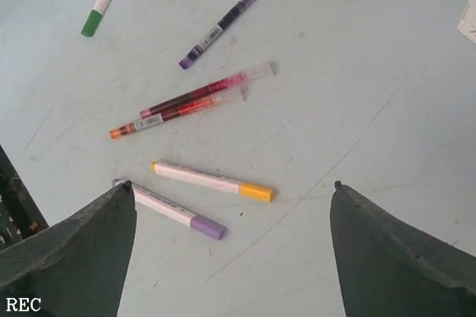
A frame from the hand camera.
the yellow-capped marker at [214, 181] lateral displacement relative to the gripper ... 1.8 centimetres left.
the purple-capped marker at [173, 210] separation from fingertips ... 27.9 centimetres.
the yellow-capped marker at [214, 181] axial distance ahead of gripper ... 15.3 centimetres.
